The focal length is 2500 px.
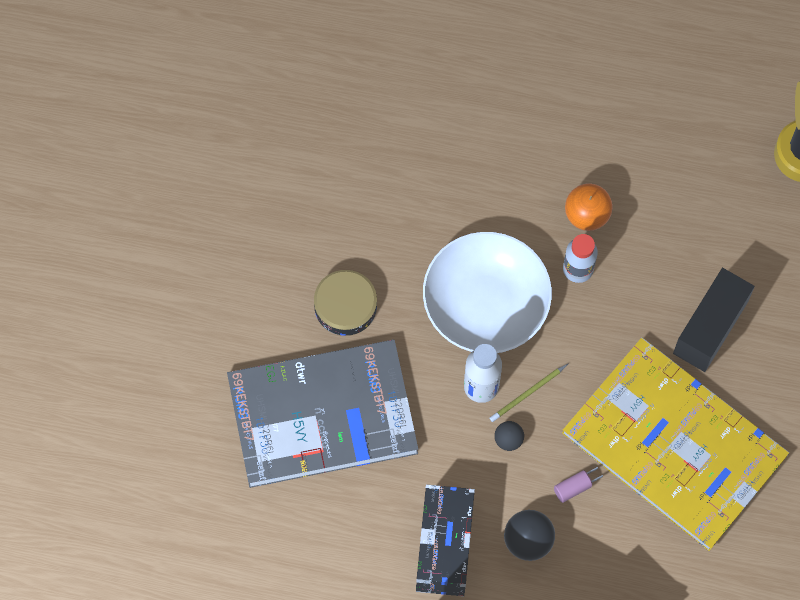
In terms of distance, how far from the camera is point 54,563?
3.282 m

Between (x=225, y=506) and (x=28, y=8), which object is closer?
(x=225, y=506)

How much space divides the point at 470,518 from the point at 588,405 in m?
0.242

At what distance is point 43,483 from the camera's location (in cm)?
331.6

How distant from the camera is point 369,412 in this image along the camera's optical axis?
3324 millimetres

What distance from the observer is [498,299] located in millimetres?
3398

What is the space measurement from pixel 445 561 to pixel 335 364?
1.051ft

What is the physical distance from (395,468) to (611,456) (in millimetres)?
287

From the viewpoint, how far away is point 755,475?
3.307m

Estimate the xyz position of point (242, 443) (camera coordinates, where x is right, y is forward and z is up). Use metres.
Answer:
(-0.208, 3.310, -0.190)

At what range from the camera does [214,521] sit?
129.95 inches

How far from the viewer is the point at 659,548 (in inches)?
129.59

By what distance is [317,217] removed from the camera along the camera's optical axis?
3.439 meters

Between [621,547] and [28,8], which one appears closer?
[621,547]

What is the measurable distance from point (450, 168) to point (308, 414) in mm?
410

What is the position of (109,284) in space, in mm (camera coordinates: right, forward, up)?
(-396, 3406, 21)

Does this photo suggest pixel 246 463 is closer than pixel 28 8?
Yes
